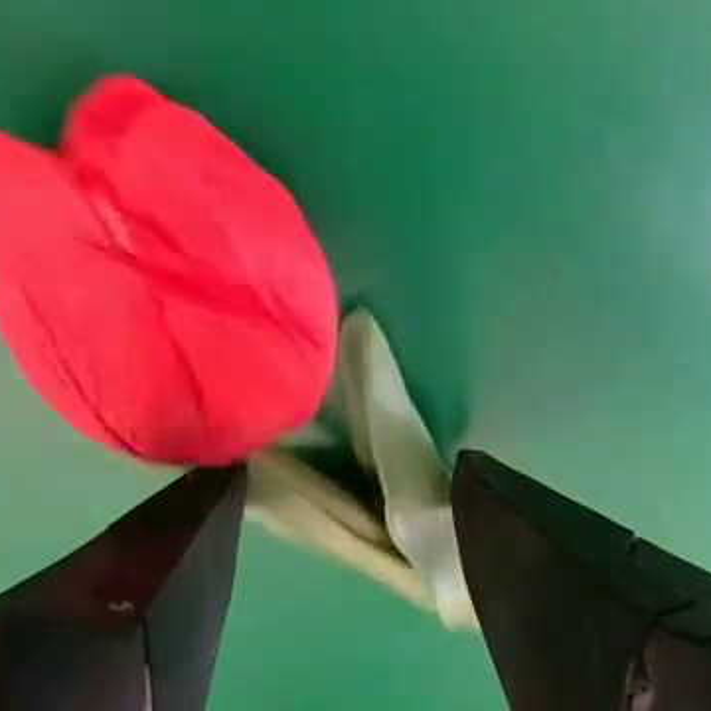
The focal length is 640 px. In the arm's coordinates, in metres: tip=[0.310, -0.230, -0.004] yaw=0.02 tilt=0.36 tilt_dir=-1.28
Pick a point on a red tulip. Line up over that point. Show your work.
Red tulip: at (157, 297)
Going straight down, the gripper lands at: (327, 473)
Error right in the picture ≈ -0.023 m
Error up in the picture ≈ 0.041 m
Picture right, in the arm's axes = (cos(yaw), sin(yaw)) = (cos(0.02), sin(0.02)) = (1.000, 0.020)
Picture up, in the arm's axes = (-sin(yaw), cos(yaw)) = (-0.020, 1.000)
Move = error right × picture right + error up × picture up = -0.023 × (1.000, 0.020) + 0.041 × (-0.020, 1.000) = (-0.024, 0.041) m
New position = tip + move = (0.310, -0.230) + (-0.024, 0.041) = (0.286, -0.189) m
Distance to move = √((-0.024)² + 0.041²) = 0.048 m
Lined up before the move (within 0.02 m)? 0.048 ≥ 0.02, so no
